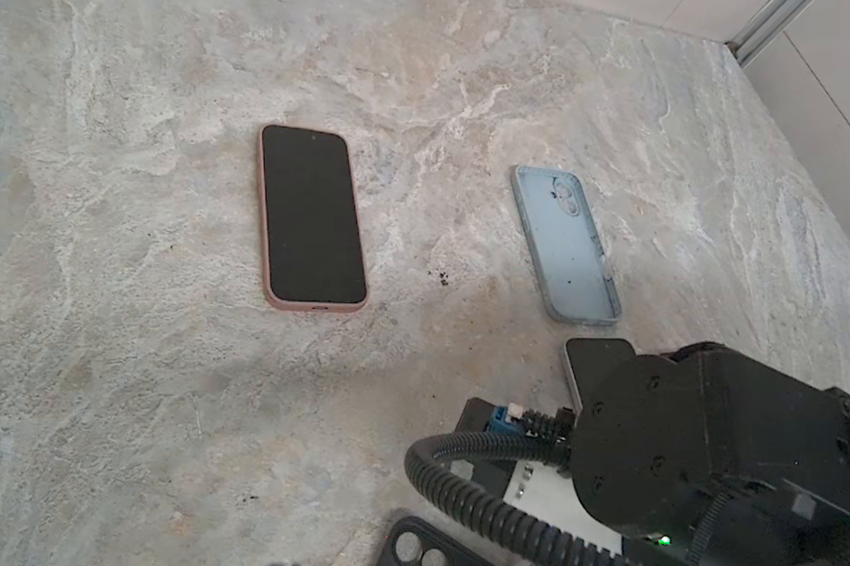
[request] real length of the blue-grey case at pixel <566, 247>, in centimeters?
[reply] I'd guess 14.6 cm.
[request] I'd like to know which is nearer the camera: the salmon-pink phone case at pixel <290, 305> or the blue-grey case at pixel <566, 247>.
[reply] The salmon-pink phone case, it seems.
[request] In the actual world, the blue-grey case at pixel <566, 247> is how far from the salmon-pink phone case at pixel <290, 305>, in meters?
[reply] It's about 0.261 m.
